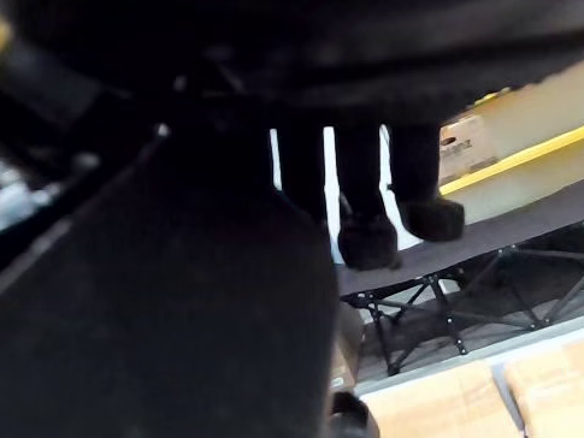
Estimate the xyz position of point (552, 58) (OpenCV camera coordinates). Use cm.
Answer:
(4.1, -2.5, 5.5)

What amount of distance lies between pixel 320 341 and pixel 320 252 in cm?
1.7

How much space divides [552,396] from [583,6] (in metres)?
0.39

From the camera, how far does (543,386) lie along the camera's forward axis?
13.42 inches

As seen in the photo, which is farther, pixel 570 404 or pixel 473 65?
pixel 570 404

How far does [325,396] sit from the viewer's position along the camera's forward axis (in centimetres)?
5.9

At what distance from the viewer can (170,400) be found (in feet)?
0.15

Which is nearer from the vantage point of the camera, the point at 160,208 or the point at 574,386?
the point at 160,208

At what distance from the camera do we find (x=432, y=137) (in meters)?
0.11

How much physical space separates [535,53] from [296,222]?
0.05 m

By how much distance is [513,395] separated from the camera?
0.35 m

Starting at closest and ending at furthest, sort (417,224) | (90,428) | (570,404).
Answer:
(90,428) < (417,224) < (570,404)

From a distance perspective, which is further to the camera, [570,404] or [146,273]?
[570,404]

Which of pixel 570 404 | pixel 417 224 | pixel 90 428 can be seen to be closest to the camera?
pixel 90 428

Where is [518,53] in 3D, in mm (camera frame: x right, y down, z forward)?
(34, -25, 53)

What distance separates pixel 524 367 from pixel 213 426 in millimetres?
433

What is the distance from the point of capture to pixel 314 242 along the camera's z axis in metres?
0.07

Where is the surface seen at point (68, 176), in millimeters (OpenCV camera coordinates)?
(-32, -6, 52)

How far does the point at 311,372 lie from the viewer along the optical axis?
58 mm

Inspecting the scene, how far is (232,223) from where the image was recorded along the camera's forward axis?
0.06 meters

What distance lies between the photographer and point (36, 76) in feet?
0.17

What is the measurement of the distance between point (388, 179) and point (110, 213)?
9.2 cm

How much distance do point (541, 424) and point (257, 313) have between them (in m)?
0.36
